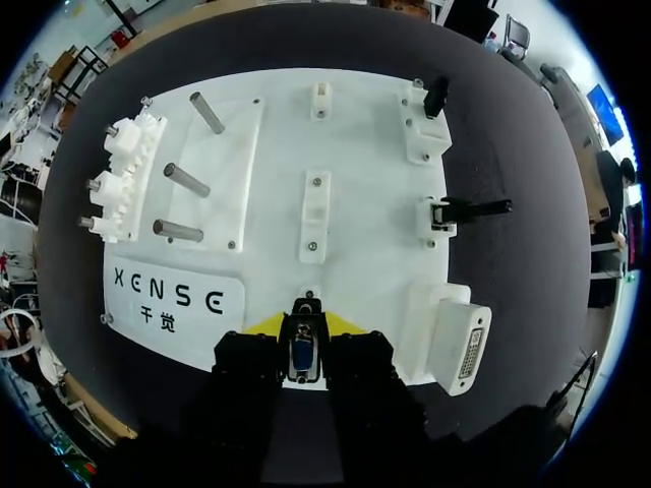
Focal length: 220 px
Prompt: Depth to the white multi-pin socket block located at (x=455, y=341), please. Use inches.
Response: Looks like 3 in.

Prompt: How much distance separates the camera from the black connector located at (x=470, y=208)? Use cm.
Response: The depth is 9 cm.

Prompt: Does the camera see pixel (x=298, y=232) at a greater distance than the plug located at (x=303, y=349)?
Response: yes

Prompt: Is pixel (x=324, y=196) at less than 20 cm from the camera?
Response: yes

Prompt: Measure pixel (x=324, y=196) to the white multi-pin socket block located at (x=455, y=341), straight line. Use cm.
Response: I'd say 11 cm.

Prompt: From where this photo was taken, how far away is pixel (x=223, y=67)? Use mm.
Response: I'd estimate 162 mm.

